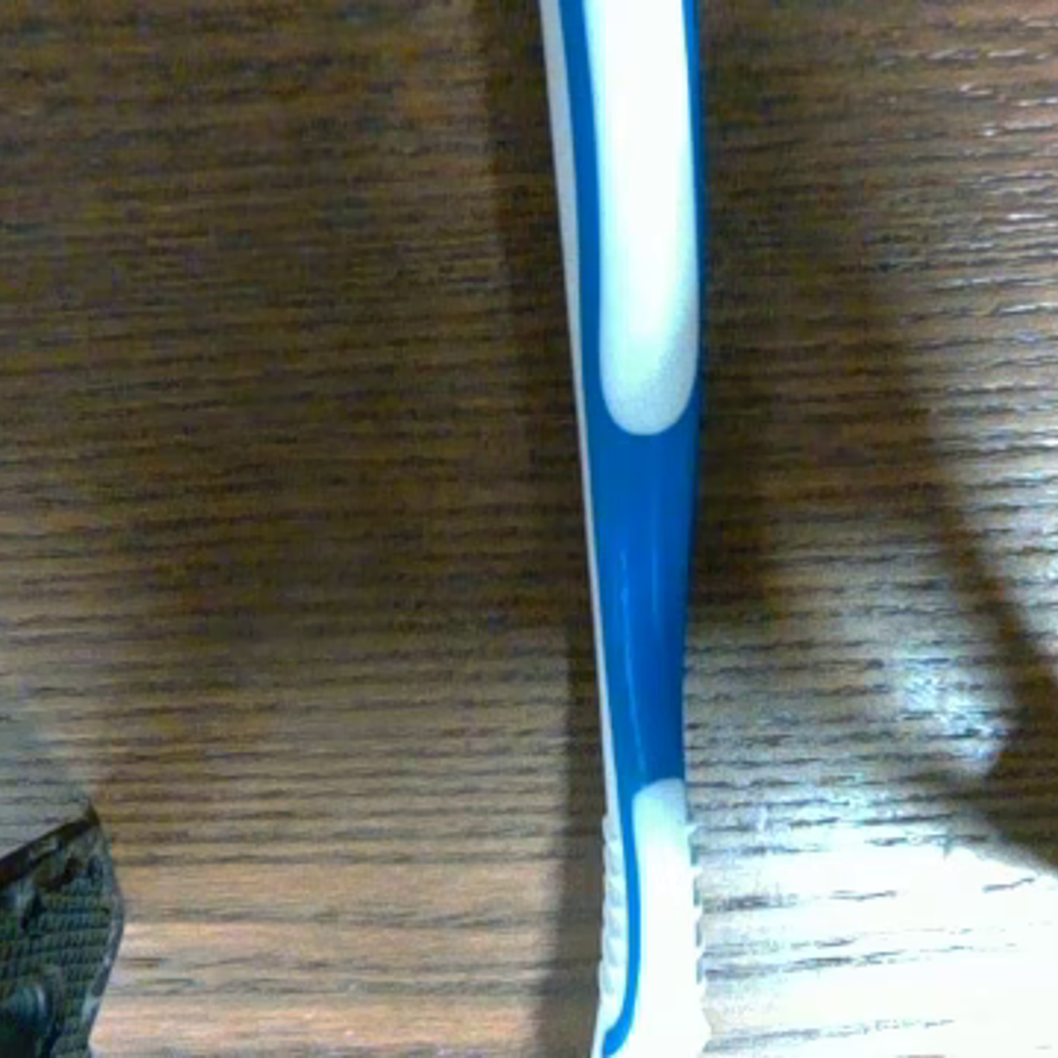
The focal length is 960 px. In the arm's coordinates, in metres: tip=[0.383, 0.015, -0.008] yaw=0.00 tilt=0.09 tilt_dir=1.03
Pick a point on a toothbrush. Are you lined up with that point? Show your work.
Toothbrush: at (618, 42)
Spot straight below the gripper: (569, 852)
Error right in the picture ≈ 0.003 m
Error up in the picture ≈ 0.073 m
Picture right, in the arm's axes = (cos(yaw), sin(yaw)) = (cos(0.00), sin(0.00)) = (1.000, 0.000)
Picture up, in the arm's axes = (-sin(yaw), cos(yaw)) = (0.000, 1.000)
Move = error right × picture right + error up × picture up = 0.003 × (1.000, 0.000) + 0.073 × (0.000, 1.000) = (0.003, 0.073) m
New position = tip + move = (0.383, 0.015) + (0.003, 0.073) = (0.386, 0.088) m
Distance to move = √(0.003² + 0.073²) = 0.073 m
Lined up (within 0.02 m)? 0.073 ≥ 0.02, so no
